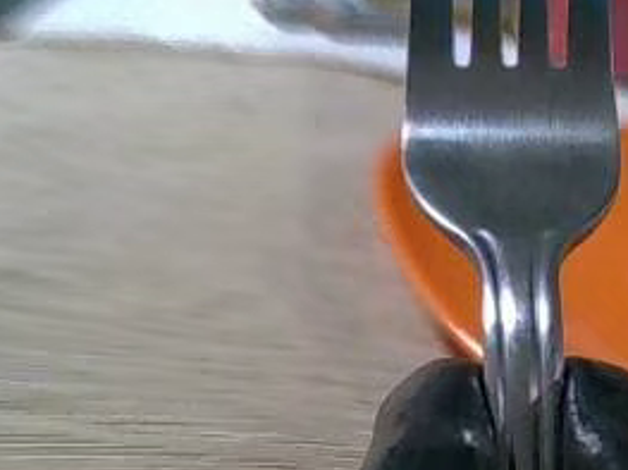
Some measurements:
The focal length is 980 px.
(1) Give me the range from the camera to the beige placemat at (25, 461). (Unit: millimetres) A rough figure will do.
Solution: 166
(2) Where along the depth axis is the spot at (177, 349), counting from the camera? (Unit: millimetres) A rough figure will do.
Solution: 201
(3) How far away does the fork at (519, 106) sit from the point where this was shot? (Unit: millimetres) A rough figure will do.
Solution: 122
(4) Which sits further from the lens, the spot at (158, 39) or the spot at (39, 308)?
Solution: spot at (158, 39)
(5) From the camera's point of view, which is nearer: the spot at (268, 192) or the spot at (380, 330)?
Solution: spot at (380, 330)
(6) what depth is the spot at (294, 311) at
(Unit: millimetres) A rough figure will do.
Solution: 217
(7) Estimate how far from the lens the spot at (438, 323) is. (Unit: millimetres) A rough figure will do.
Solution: 215
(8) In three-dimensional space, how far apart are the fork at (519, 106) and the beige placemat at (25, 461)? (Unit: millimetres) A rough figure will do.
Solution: 102
